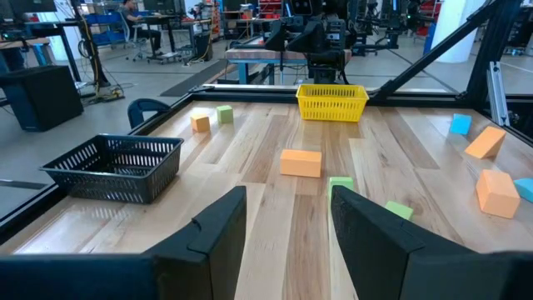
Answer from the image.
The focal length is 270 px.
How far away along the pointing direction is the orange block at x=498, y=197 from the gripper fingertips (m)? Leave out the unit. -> 0.185
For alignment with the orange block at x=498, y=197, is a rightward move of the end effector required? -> yes
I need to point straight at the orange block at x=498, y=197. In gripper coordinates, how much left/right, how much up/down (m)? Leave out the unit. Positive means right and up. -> (0.263, -0.103)
